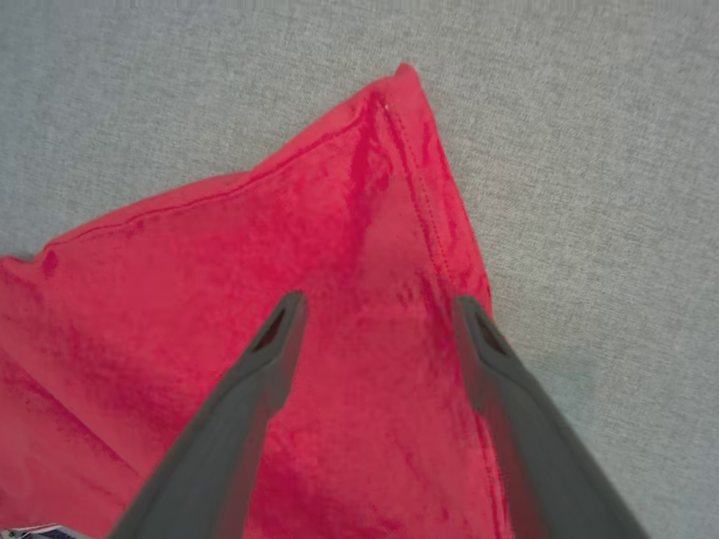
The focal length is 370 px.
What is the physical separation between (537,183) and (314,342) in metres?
0.118

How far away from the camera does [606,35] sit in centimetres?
14.1

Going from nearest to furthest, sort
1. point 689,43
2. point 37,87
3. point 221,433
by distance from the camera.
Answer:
point 221,433 < point 689,43 < point 37,87

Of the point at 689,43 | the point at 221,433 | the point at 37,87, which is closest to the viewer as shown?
the point at 221,433

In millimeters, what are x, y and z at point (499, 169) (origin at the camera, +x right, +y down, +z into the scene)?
(58, -41, 149)

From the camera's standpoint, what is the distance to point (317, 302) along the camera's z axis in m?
0.165

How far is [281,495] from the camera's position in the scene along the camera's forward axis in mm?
178

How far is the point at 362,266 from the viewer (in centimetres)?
15.7

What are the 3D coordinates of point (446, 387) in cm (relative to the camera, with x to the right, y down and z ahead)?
(3.8, 5.2, 16.1)

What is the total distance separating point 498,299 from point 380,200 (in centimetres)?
6.6

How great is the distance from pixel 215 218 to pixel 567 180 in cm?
15.1

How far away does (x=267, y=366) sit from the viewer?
79 millimetres

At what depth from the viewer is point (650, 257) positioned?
0.484 feet

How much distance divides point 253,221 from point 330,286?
45mm

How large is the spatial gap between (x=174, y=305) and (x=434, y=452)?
5.48 inches

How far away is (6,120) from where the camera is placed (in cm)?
17.2

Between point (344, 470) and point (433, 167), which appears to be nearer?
point (433, 167)

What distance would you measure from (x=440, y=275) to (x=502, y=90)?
7.9 centimetres

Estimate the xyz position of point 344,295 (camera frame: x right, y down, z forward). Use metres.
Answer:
(-0.007, 0.011, 0.162)

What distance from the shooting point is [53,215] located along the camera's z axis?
0.175 m

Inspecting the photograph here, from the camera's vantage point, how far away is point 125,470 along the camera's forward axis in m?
0.180

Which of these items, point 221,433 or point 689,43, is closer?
point 221,433

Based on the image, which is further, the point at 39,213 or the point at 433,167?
the point at 39,213
